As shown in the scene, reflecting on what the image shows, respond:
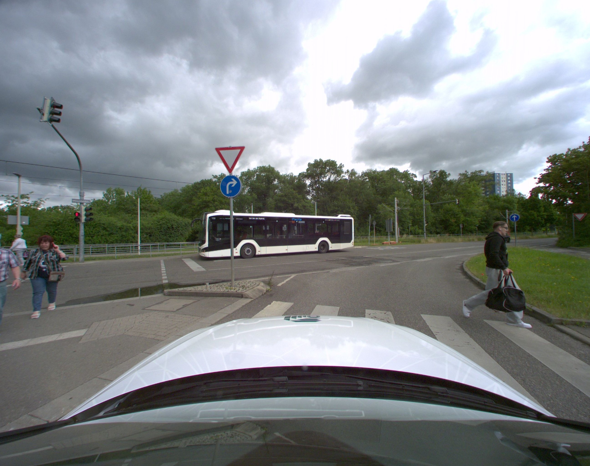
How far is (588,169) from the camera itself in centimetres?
2378

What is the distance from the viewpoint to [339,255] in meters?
15.1

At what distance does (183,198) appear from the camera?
65.2 m

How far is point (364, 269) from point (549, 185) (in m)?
39.9

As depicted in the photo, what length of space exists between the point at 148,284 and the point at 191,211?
5498 centimetres

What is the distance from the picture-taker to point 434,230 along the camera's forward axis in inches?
2504

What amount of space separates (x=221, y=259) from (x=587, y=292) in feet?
47.5

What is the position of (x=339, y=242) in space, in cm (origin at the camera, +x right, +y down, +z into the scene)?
(330, 84, 1797)

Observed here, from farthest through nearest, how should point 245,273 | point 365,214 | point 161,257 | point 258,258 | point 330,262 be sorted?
1. point 365,214
2. point 161,257
3. point 258,258
4. point 330,262
5. point 245,273

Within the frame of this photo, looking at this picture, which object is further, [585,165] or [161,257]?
[585,165]

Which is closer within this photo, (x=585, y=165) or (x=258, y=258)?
(x=258, y=258)

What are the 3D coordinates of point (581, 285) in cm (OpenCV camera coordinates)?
(663, 125, 517)

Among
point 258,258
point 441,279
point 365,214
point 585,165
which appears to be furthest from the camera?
point 365,214

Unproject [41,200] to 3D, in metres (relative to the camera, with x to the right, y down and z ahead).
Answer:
(-33.20, -3.93, 28.44)

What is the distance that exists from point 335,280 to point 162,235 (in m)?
32.8

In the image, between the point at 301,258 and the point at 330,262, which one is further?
the point at 301,258

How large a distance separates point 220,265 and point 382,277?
24.9 feet

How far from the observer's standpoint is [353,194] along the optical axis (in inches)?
2560

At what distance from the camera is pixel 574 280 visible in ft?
18.3

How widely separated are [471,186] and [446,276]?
7885cm

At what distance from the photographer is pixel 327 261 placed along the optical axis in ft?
39.3

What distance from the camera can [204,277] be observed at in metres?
8.00

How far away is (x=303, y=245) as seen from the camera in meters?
16.3
